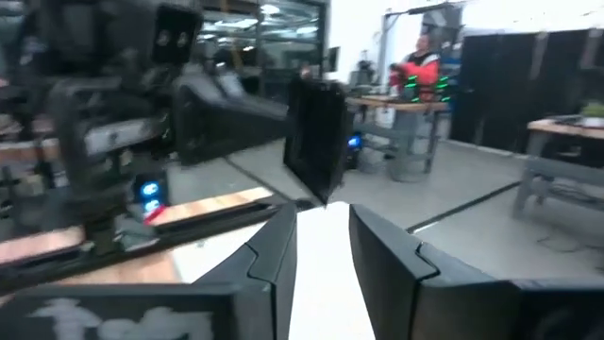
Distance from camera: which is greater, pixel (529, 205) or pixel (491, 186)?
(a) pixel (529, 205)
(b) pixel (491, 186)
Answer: b
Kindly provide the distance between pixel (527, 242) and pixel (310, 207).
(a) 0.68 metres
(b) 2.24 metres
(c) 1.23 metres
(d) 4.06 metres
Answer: b
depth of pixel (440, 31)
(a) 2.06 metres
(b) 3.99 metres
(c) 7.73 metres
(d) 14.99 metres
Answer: b
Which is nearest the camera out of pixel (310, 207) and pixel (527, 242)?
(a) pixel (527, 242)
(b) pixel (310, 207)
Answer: b
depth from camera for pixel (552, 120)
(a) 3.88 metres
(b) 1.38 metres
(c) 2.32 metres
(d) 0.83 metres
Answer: c
